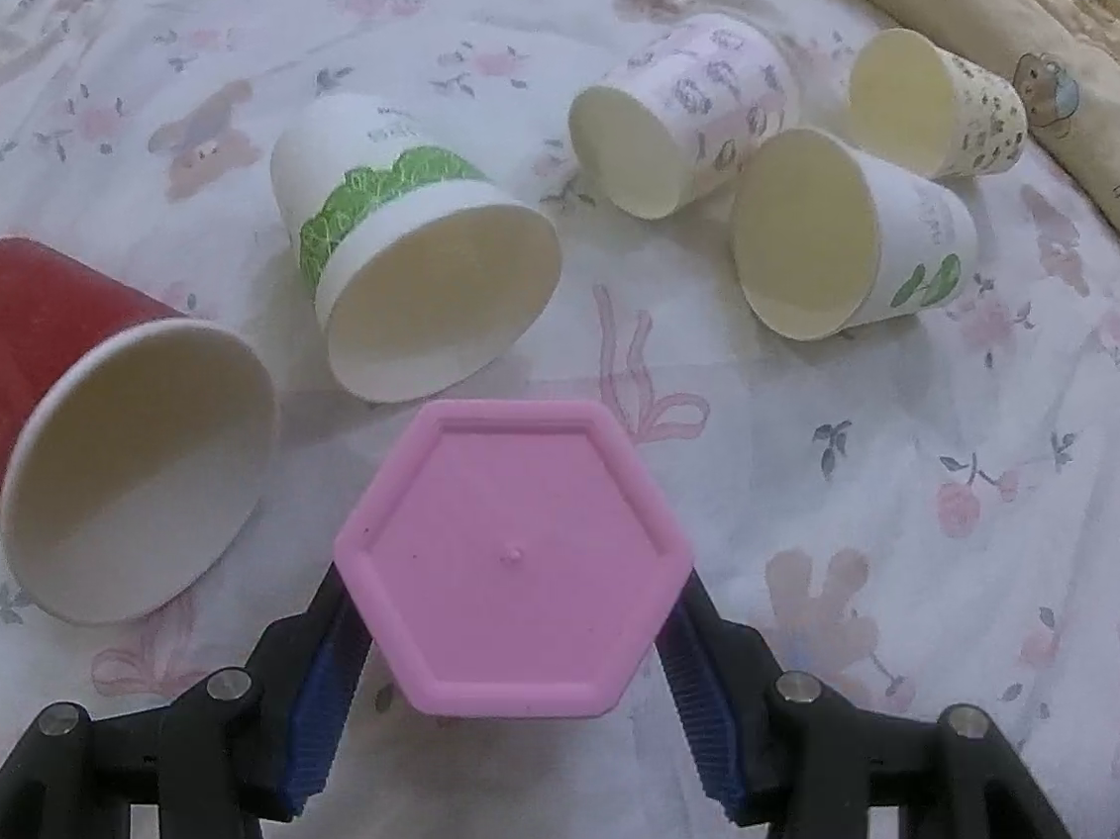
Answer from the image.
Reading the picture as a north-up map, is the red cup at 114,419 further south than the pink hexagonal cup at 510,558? No.
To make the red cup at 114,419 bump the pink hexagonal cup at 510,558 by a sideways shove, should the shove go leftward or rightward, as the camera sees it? Rightward.
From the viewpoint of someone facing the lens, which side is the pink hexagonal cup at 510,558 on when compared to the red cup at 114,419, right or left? Left.
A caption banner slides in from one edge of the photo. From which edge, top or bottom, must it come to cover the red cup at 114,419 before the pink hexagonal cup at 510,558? Top.
